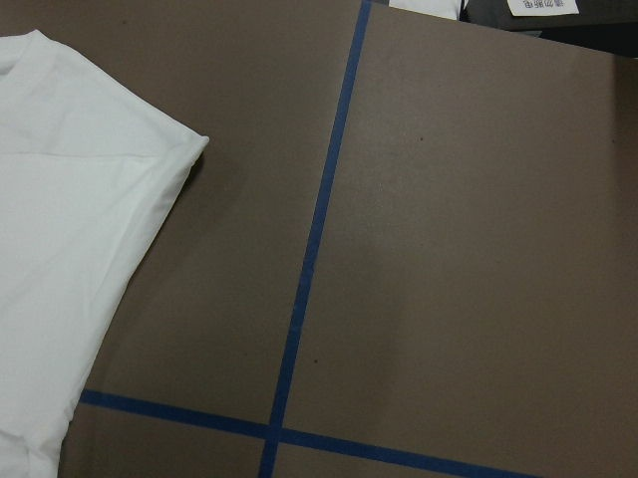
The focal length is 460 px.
Question: Camera-to-spot at x=78, y=428 range? (in centimetres) A rough figure will do. Leave out the unit.
Answer: 33

Question: Camera-to-spot at x=470, y=395 range? (in centimetres) A rough figure will do. Leave out the unit.
Answer: 36

Question: Camera-to-spot at x=247, y=48 range? (in centimetres) A rough figure will do. Leave out the unit.
Answer: 43

Question: Camera-to-spot at x=406, y=214 range? (in centimetres) A rough figure will do. Leave out the unit.
Answer: 40

Question: Camera-to-spot at x=105, y=91 range? (in centimetres) A rough figure will do. Leave out the unit.
Answer: 41

